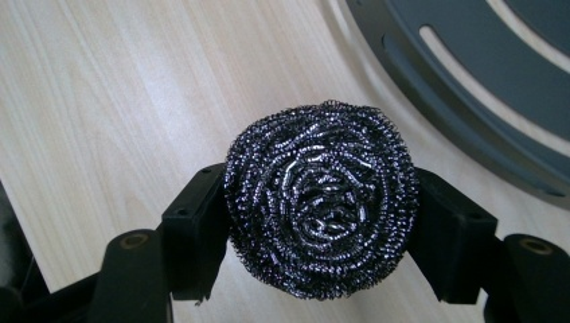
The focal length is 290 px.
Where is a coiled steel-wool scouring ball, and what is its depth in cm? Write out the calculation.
Position in the image: (321, 185)
Edge pixels: (311, 106), (335, 297)
Size in pixels = √((335 - 311)² + (297 - 106)²) = 193 px
Physical size ≈ 4.6 cm
Distance = focal length · physical size / size in pixels = 290 · 4.6 / 193 = 6.9 cm
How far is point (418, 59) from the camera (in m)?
0.154
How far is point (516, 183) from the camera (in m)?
0.158
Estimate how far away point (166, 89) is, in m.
0.174
